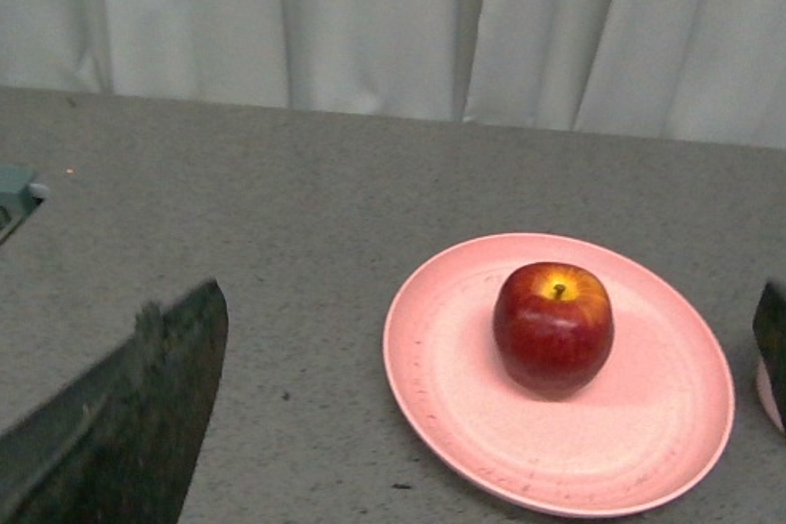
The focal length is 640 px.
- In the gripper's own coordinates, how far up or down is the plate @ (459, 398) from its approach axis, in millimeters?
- It's 263 millimeters down.
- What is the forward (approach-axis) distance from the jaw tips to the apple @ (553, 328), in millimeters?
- The apple @ (553, 328): 205 millimeters.
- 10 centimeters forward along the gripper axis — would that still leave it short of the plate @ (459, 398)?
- yep
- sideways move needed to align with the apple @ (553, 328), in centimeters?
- It comes to 7 centimeters to the right.
